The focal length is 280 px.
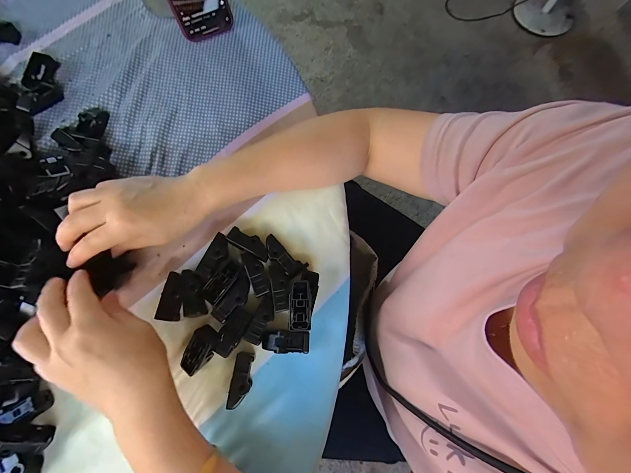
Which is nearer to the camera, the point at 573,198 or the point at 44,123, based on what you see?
the point at 573,198

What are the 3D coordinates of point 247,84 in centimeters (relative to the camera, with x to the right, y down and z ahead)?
(-9.5, -21.2, 38.9)

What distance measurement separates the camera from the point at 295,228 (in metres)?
0.329

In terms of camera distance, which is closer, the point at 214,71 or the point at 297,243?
the point at 297,243

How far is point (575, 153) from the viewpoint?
19.0 cm

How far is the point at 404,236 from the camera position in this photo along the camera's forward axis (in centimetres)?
61.3

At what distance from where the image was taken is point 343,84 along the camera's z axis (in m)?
1.408

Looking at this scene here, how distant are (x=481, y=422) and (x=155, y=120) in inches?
18.24

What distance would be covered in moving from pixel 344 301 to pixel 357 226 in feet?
1.006

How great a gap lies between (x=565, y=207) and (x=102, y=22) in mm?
614

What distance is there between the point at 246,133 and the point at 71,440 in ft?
1.205

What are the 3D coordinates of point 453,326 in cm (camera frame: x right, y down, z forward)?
(12.7, 8.3, 25.6)

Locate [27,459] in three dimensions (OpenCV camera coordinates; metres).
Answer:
(-0.253, 0.196, 0.245)

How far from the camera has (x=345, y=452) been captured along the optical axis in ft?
1.723

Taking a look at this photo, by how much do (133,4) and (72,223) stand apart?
15.25 inches

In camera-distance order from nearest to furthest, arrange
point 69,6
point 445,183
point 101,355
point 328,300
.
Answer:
point 101,355 → point 445,183 → point 328,300 → point 69,6

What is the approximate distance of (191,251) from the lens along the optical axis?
313 mm

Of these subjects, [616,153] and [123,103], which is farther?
[123,103]

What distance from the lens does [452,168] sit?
251mm

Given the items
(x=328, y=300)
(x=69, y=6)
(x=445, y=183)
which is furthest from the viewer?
(x=69, y=6)

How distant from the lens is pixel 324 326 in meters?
0.304

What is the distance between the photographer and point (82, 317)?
21.4cm

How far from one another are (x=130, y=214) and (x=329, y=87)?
1.368 metres
